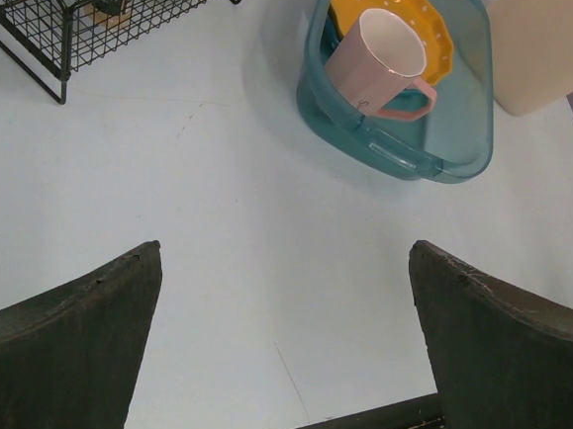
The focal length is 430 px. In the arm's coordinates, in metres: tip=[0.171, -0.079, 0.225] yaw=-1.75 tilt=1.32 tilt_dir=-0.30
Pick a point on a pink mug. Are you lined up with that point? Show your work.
Pink mug: at (374, 65)
Going straight down, the gripper lands at: (161, 330)
Offset right in the image ≈ 0.149 m
Offset up in the image ≈ 0.237 m
Image right, in the arm's axes = (cos(yaw), sin(yaw)) = (cos(-1.75), sin(-1.75)) = (-0.178, -0.984)
Image up, in the arm's axes = (-sin(yaw), cos(yaw)) = (0.984, -0.178)
Move = offset right × image right + offset up × image up = 0.149 × (-0.178, -0.984) + 0.237 × (0.984, -0.178) = (0.207, -0.189) m
New position = tip + move = (0.171, -0.079) + (0.207, -0.189) = (0.378, -0.268) m
Length of the move = √(0.207² + (-0.189)²) = 0.280 m
Lined up (within 0.02 m)? 0.280 ≥ 0.02, so no
